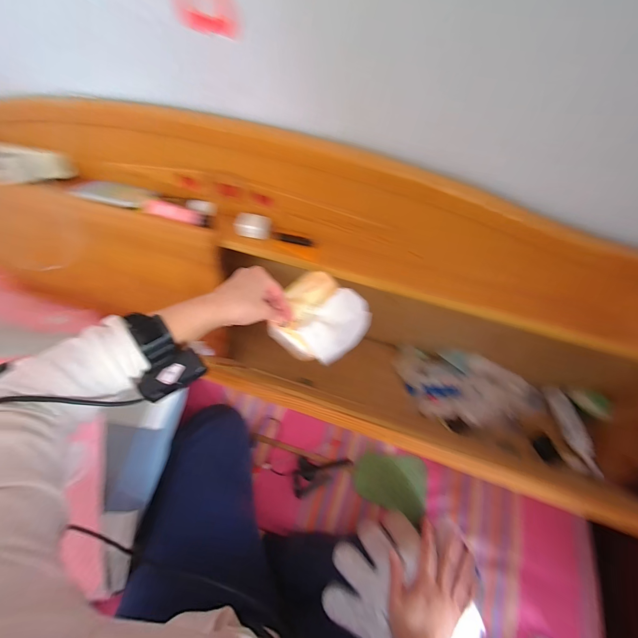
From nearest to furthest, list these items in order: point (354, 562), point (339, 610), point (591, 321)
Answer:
point (339, 610) < point (354, 562) < point (591, 321)

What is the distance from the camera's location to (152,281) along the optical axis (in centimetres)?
76.6

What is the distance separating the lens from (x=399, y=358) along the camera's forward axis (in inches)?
31.32

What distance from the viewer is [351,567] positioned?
1.674 feet

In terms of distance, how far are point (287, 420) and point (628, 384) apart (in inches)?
26.95

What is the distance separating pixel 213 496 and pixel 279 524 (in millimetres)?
164

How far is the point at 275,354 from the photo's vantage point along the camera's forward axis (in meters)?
0.883

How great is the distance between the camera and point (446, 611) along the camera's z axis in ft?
1.452

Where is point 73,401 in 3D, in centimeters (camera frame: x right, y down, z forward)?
(-23.8, 8.0, 29.5)

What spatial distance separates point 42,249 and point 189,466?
0.562 m

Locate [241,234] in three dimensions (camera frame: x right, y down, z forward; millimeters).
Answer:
(-151, -164, 592)

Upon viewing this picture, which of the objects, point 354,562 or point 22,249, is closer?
point 354,562

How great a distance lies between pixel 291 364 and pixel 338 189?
0.512m

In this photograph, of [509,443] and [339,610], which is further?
[509,443]

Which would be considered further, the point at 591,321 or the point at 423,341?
the point at 423,341

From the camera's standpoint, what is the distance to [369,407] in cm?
82.8

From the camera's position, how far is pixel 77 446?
1.587 ft

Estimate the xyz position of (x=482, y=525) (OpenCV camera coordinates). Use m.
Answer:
(0.325, 0.411, 0.606)

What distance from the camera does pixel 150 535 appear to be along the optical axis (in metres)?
0.503

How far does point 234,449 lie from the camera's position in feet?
1.978

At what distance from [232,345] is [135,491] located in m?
0.401

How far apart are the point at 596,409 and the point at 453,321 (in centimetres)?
33.8

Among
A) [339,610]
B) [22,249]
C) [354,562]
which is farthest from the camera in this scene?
[22,249]
